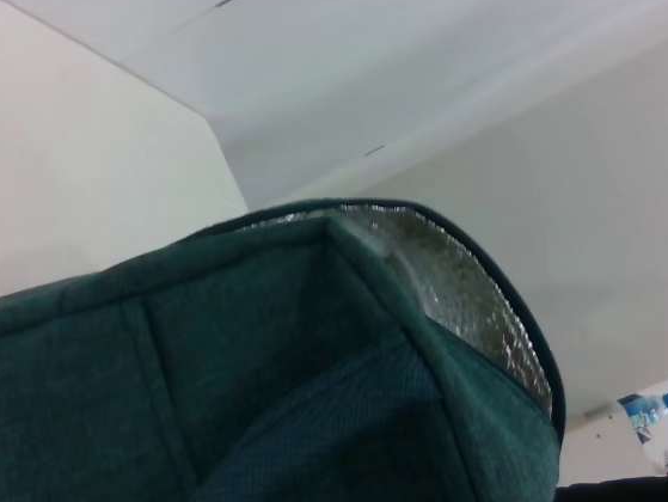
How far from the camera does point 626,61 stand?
144.1 cm

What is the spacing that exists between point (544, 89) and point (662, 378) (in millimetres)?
631

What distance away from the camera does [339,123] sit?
3.452 feet

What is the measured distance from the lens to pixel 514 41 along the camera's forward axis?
1.031m

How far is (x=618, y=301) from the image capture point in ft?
4.889

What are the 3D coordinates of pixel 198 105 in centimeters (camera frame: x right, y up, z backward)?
(-14.5, 15.6, -78.1)

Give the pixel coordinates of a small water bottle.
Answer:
(651, 409)

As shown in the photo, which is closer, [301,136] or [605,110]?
[301,136]

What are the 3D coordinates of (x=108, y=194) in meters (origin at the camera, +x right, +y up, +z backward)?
(-0.159, 0.040, -0.509)

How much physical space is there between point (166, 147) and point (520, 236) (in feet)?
3.268

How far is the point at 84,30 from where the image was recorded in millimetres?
553

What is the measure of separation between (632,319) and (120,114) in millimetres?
1214

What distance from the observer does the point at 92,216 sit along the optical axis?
0.475 metres

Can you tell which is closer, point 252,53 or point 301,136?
point 252,53

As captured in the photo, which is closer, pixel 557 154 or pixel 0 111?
pixel 0 111

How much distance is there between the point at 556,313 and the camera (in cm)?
150.6

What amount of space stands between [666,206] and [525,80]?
1.411ft

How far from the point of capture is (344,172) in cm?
134.0
